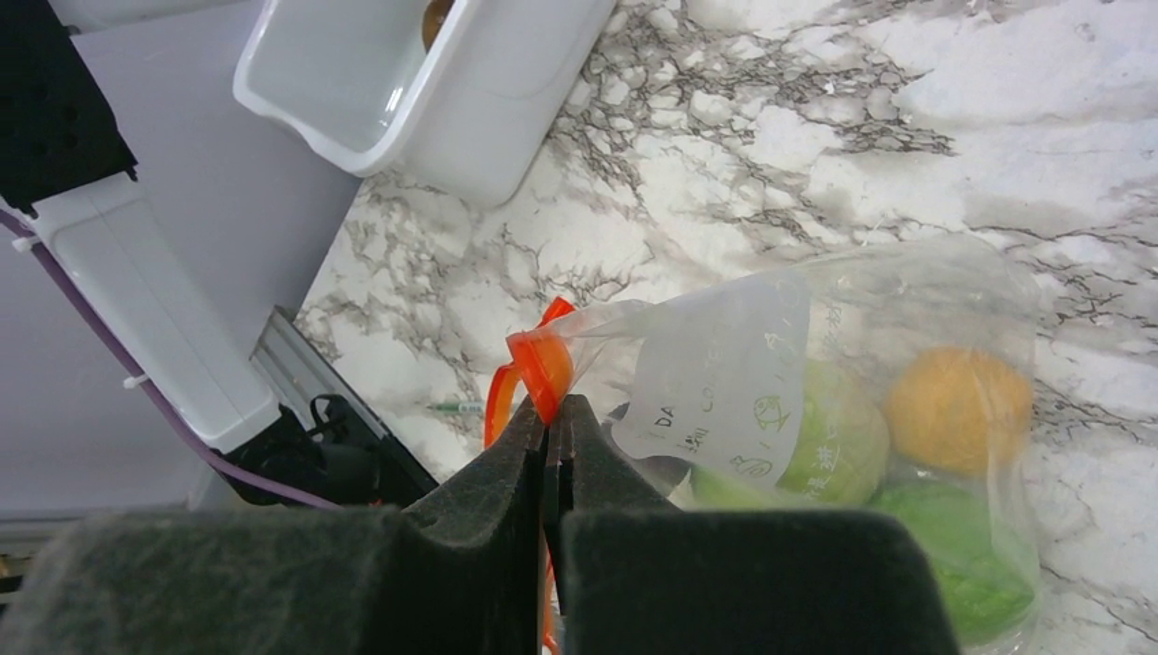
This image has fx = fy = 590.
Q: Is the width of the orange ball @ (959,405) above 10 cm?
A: Nope.
